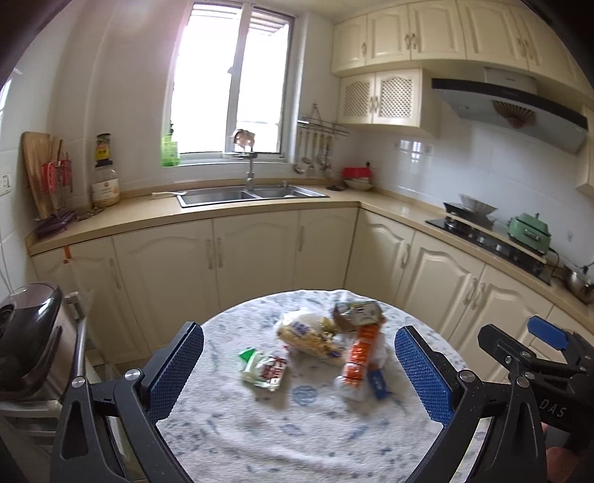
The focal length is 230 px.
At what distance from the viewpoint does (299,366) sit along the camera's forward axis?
354mm

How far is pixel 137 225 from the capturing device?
0.768 meters

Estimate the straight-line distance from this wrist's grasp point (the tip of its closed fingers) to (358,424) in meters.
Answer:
0.249

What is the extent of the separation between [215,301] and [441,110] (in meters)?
2.014

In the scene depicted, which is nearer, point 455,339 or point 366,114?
point 455,339

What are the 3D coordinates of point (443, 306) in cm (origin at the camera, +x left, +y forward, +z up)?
(-79.5, 106.6, -25.7)

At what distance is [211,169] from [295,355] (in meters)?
1.352

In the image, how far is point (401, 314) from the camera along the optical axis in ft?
1.614

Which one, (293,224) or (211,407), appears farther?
(293,224)

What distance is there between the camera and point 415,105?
1.140 metres

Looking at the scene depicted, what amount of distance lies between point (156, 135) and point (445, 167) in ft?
6.398

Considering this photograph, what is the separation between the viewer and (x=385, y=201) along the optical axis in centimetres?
153.8

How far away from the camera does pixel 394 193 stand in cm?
178.9

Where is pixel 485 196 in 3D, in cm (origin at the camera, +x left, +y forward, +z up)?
(-127.5, 114.5, 42.6)

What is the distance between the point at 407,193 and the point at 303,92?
3.822 ft

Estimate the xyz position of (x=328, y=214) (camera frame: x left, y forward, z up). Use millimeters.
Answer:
(-179, 1330, 262)

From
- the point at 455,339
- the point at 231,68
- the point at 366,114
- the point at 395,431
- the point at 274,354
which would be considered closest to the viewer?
the point at 395,431

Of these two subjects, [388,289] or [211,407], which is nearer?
[211,407]

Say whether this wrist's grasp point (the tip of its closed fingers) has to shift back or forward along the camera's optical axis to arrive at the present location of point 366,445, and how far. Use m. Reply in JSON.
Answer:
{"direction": "forward", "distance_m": 0.092}

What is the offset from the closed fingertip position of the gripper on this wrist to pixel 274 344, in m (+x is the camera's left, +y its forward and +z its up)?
(0.042, 0.266, -0.120)

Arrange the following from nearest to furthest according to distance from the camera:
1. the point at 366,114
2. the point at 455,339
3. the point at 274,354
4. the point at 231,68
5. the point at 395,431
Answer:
1. the point at 395,431
2. the point at 274,354
3. the point at 455,339
4. the point at 231,68
5. the point at 366,114

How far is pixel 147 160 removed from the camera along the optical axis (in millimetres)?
1075

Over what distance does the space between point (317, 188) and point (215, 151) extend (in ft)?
2.586

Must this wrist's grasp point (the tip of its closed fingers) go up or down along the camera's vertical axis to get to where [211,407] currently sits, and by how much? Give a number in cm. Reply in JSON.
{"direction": "down", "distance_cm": 17.4}

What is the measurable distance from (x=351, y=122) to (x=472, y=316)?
1655mm

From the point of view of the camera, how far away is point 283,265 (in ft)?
4.264

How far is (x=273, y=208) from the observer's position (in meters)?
1.111
